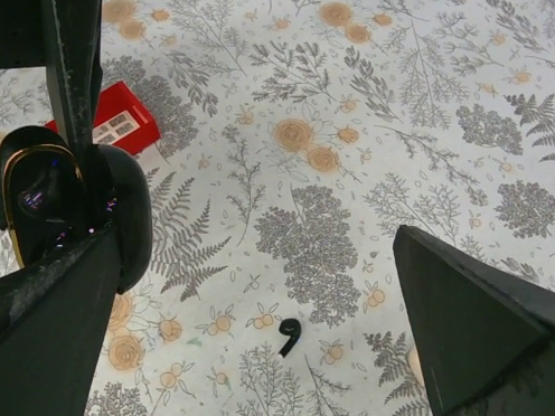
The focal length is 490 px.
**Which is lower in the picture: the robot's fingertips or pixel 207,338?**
Pixel 207,338

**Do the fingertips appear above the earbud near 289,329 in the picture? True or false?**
True

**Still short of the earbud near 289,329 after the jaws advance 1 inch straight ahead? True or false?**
True

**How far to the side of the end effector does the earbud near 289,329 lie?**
Right 1.0 inches

